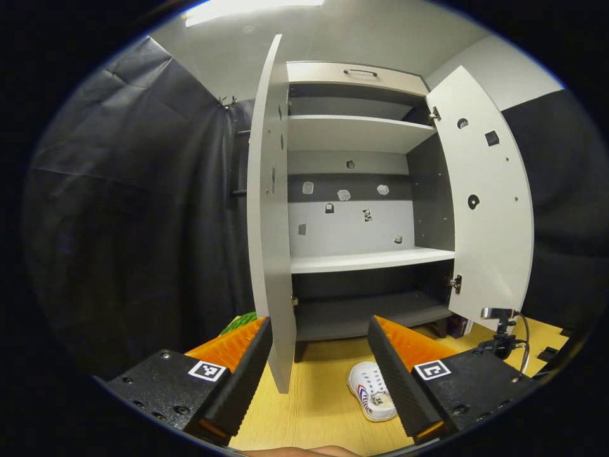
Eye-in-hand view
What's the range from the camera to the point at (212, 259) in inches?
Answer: approx. 33.2 inches
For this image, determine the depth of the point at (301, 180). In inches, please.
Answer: approx. 28.0 inches
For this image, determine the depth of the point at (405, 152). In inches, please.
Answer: approx. 27.4 inches
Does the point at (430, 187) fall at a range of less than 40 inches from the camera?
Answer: yes
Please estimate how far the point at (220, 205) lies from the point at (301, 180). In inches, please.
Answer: approx. 18.2 inches
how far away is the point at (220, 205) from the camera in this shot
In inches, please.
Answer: approx. 36.6 inches
